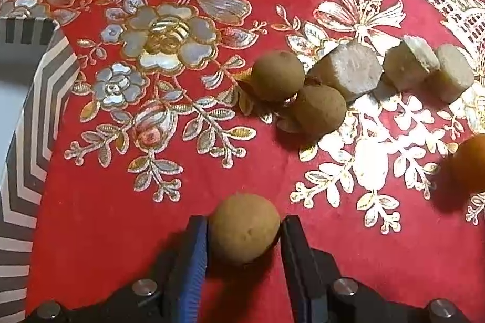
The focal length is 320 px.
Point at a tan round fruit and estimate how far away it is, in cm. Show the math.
Position in the image: (246, 220)
Endpoints: (208, 228), (278, 228)
Size in the image = 278 - 208 = 70 px
Real size ≈ 2.5 cm
Distance = focal length × real size / size in the image = 320 × 2.5 / 70 = 11.4 cm
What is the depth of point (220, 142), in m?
0.146
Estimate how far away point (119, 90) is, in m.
0.149
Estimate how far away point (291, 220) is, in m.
0.114
